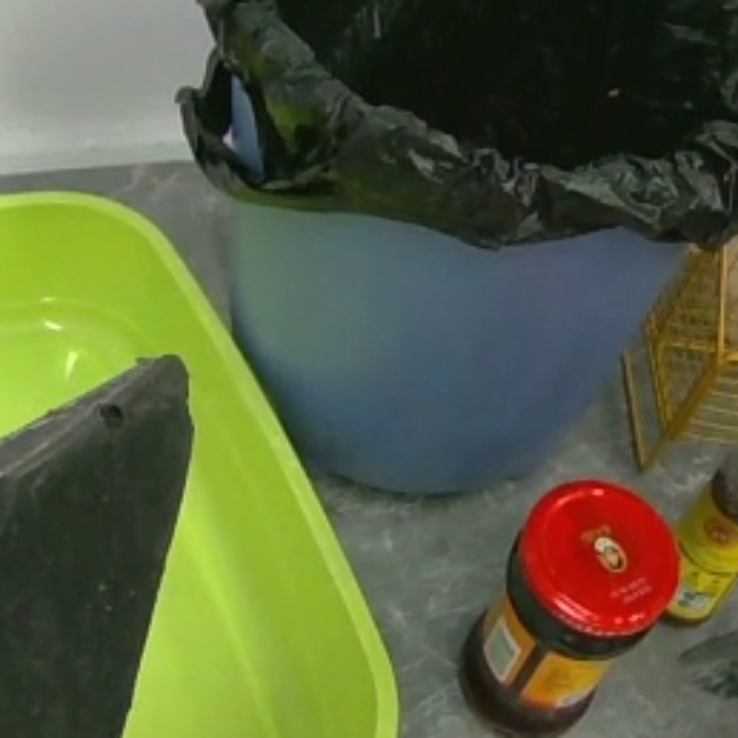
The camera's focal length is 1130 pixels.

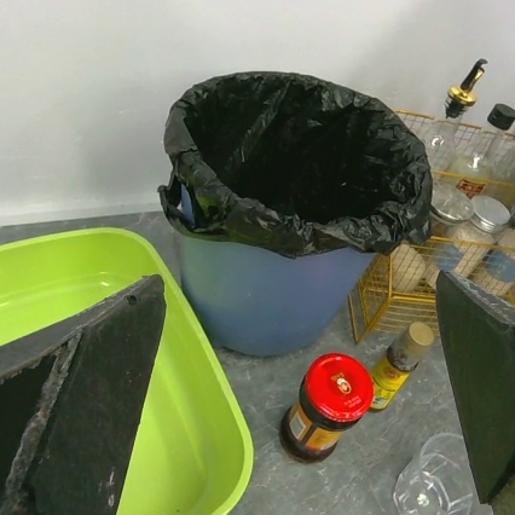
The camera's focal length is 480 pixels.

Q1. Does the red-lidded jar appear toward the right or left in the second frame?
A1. right

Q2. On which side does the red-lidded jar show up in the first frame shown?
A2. right

